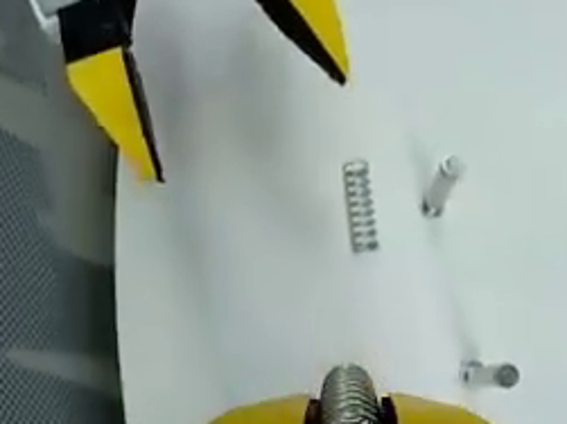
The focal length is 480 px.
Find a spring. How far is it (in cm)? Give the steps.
Position in the image: (355, 170)
Opposite edges: (354, 160), (366, 252)
Span in the image = sqrt((366 - 354)^2 + (252 - 160)^2) = 93 px
True span: about 5.6 cm
Depth = focal length * true span / span in the image = 480 * 5.6 / 93 = 28.9 cm
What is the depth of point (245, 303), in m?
0.261
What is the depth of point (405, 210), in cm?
28.1
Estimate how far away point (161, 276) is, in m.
0.267
